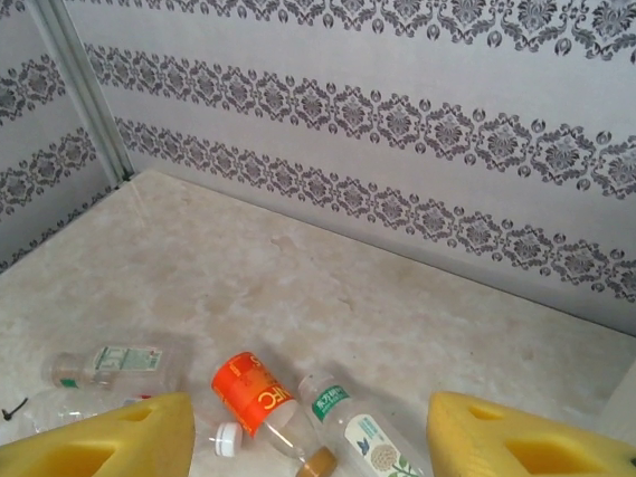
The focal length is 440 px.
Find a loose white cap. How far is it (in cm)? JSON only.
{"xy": [226, 440], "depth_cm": 42.8}
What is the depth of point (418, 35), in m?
0.448
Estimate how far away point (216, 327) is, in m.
0.581
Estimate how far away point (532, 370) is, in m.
0.501
